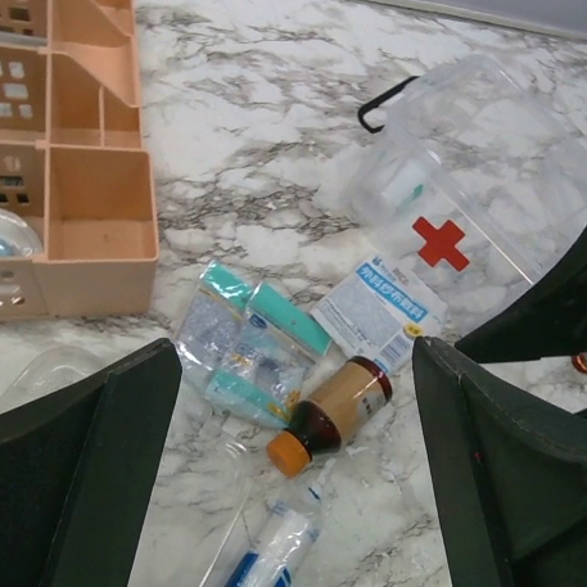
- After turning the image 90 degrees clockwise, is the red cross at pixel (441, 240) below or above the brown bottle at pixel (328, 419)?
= below
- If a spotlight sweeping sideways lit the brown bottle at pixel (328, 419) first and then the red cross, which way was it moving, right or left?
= right
